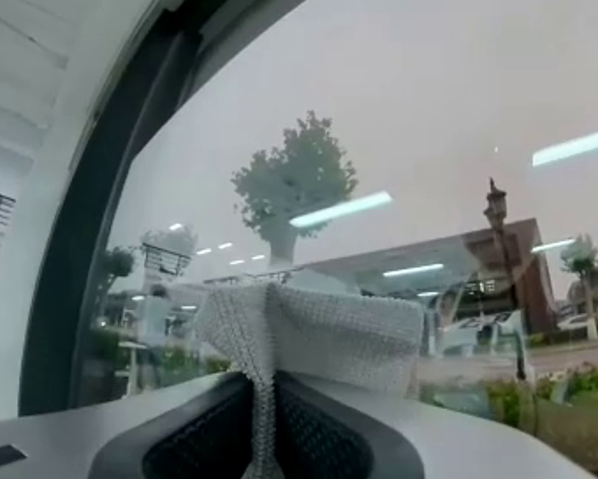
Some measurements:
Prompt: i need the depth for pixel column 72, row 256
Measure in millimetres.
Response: around 532 mm

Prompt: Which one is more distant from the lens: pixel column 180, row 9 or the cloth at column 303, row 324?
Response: pixel column 180, row 9

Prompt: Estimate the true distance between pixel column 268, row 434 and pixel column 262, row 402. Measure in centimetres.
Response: around 1.3 cm

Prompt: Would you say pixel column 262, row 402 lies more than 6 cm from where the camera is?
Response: yep

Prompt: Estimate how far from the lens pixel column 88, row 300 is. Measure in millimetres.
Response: around 540 mm

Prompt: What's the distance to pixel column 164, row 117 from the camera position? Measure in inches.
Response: around 32.6 in

